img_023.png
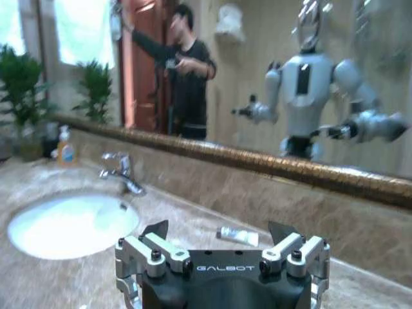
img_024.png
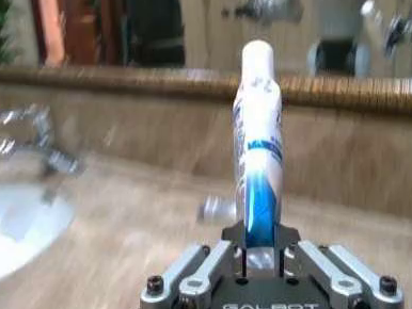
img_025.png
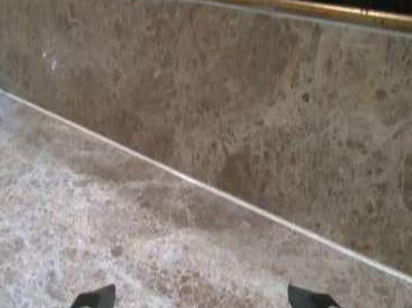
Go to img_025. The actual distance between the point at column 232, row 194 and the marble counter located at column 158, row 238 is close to 7.5 cm.
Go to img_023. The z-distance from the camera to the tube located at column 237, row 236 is 60.0 cm.
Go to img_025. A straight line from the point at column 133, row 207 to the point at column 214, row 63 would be 11.6 cm long.
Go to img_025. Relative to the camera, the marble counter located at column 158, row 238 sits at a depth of 28.9 cm.
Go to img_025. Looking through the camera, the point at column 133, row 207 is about 31.6 cm away.
